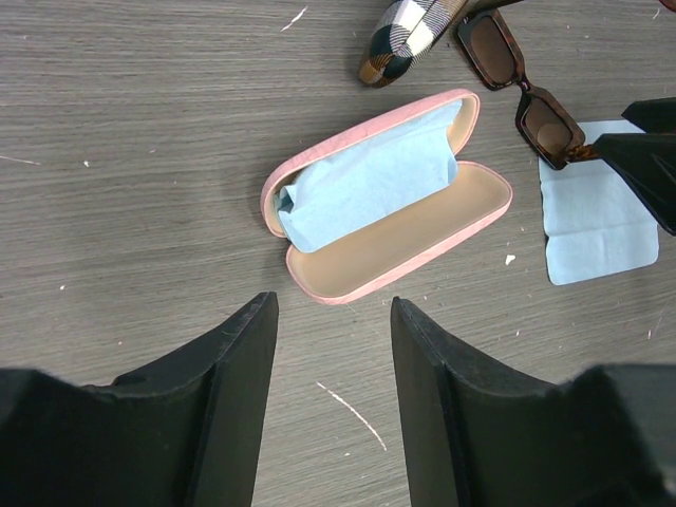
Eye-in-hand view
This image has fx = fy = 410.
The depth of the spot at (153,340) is 25.5 centimeters.
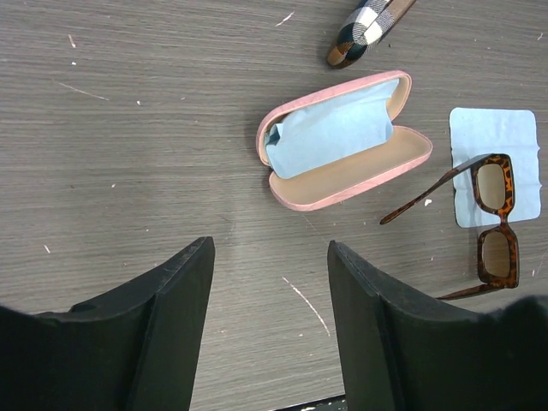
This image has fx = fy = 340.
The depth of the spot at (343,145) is 32.3 centimeters.
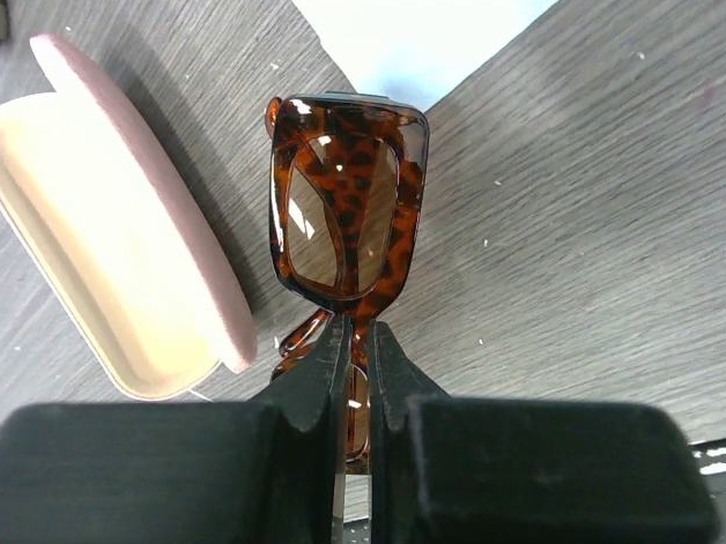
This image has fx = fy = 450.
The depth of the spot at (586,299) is 16.8 centimeters.
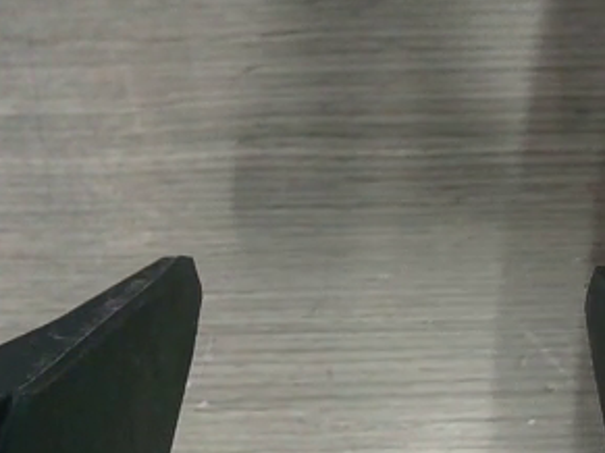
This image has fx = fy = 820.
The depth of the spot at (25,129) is 17.0 centimeters.
